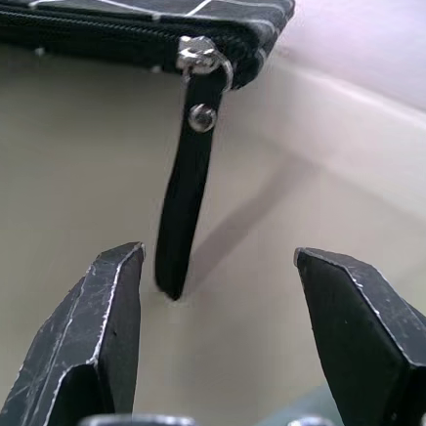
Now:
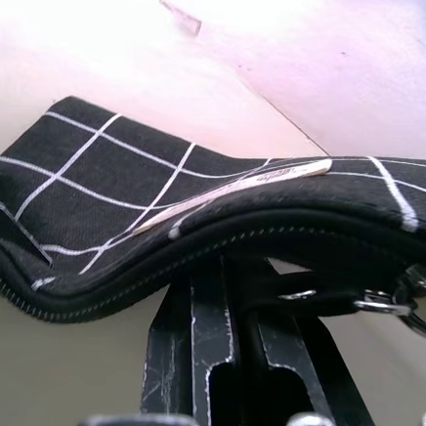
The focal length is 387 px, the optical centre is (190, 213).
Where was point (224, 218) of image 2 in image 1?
moved
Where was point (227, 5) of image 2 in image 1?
out of view
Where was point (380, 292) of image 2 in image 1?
on the gripper
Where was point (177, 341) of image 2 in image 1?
on the gripper
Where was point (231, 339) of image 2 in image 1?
on the gripper
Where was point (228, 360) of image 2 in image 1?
on the gripper
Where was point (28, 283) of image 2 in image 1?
on the gripper
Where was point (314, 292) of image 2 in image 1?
on the gripper
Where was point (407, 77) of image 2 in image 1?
out of view
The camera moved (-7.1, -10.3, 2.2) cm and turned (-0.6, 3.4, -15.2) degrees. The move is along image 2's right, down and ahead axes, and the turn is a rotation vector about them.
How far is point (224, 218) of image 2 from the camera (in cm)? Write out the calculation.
In image 1: it moved, so can't triangulate
Depth ≈ 6.6 cm
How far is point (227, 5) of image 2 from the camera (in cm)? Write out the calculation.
In image 1: out of view, so can't triangulate
Depth ≈ 25.0 cm
